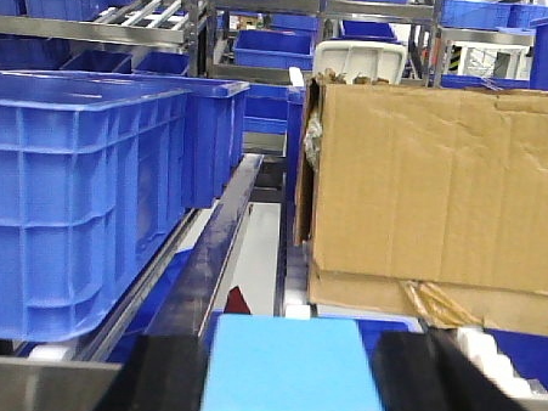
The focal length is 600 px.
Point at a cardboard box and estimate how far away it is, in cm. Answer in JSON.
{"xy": [492, 200], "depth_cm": 47.6}
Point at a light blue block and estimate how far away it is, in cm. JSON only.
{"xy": [289, 405], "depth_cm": 9.3}
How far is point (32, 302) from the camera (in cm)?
39.8
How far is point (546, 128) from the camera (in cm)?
46.0
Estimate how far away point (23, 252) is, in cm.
39.0
